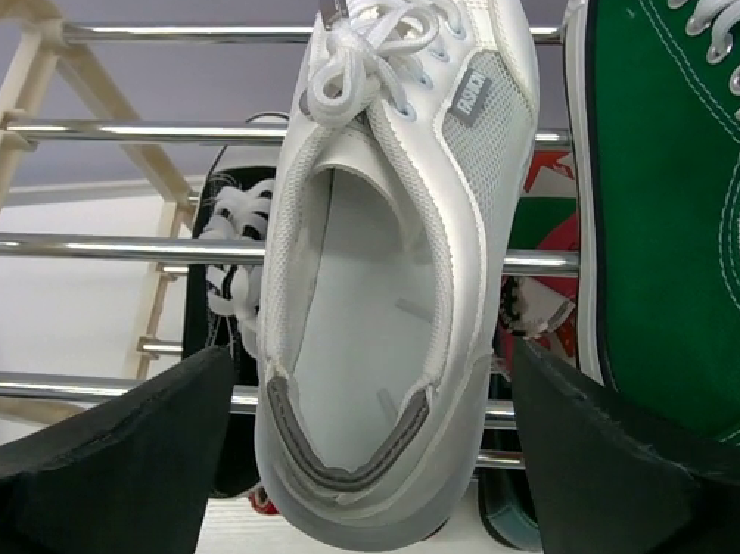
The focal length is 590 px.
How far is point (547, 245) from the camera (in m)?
0.326
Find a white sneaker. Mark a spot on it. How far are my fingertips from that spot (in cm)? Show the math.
Where the fingertips would meet: at (370, 354), depth ≈ 14.9 cm
White sneaker: at (406, 156), depth ≈ 15.0 cm
Ahead = object depth - fingertip depth = 15.0 - 14.9 = 0.1 cm
Right of the fingertips ≈ 0.9 cm
Down from the fingertips ≈ -5.1 cm
Distance = √(ahead² + right² + down²) = √(0.1² + 0.9² + (-5.1)²) = 5.2 cm
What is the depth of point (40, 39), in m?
0.270
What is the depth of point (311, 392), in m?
0.172
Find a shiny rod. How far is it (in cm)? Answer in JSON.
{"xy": [149, 249], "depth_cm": 22.9}
